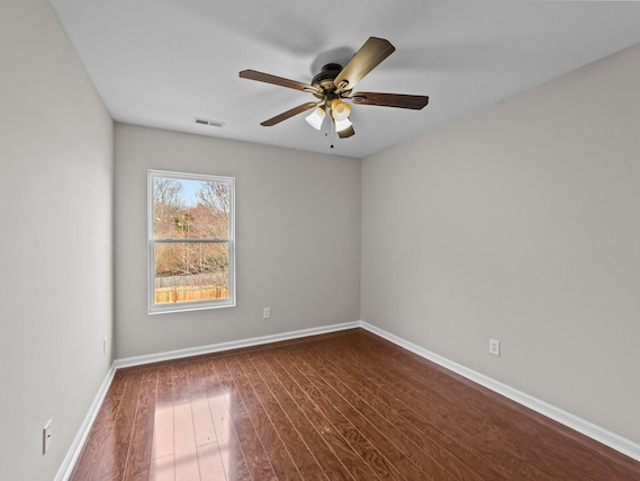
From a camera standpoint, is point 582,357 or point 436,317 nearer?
point 582,357

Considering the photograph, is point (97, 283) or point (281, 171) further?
point (281, 171)

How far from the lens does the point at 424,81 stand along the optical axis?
2339 mm

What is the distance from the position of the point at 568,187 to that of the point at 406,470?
7.24ft

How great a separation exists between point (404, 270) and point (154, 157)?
3.12 m

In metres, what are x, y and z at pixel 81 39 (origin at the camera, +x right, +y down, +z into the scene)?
(-1.44, -1.21, 1.73)

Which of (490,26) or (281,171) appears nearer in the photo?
(490,26)

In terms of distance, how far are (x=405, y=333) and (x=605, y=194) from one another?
232cm

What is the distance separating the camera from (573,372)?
2232mm

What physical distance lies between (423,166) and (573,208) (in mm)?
1499

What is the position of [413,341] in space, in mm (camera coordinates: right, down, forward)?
(1086, 1186, 3570)

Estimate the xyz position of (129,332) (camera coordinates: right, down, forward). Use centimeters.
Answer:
(-198, 96, 302)

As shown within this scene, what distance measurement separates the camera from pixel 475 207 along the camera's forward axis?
291 cm

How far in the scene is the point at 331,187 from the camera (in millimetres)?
4219

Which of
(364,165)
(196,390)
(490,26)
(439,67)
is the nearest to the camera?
(490,26)

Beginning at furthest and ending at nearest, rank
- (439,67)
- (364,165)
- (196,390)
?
1. (364,165)
2. (196,390)
3. (439,67)

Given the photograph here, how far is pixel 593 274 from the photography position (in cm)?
214

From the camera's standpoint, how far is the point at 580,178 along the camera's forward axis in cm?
220

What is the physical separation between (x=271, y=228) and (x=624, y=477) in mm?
3428

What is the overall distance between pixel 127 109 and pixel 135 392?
253 centimetres

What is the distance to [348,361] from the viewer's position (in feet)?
10.7

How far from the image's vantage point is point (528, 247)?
250cm

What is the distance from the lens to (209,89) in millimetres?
2361
